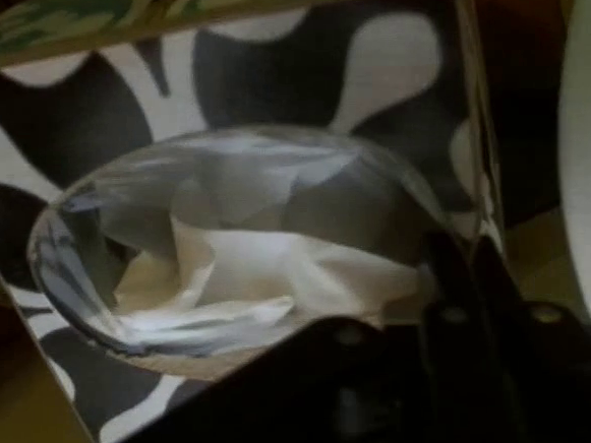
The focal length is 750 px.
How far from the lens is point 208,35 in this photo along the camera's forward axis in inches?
5.68

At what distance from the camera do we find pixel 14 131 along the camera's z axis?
162 mm

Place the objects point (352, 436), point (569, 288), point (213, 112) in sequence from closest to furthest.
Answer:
point (352, 436) → point (213, 112) → point (569, 288)

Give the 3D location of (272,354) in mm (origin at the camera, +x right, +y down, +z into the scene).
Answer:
(-4, 21, 117)

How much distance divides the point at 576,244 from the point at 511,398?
14.7 centimetres

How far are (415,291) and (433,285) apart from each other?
0.048ft

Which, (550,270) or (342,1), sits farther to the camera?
(550,270)

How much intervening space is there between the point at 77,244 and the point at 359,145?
0.069 m

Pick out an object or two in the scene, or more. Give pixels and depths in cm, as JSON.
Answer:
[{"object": "tissue dispenser", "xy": [212, 163], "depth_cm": 15.7}]

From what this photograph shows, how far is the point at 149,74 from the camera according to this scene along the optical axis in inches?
5.92

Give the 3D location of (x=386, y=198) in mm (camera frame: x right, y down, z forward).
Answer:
(19, -5, 155)

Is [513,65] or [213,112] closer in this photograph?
[213,112]

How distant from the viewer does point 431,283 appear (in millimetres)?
148

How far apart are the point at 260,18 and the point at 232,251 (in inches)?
1.95

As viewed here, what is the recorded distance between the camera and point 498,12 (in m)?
0.525

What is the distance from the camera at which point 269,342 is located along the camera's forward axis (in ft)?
0.555

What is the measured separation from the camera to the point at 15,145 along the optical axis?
0.536 ft

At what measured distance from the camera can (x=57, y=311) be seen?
181 mm
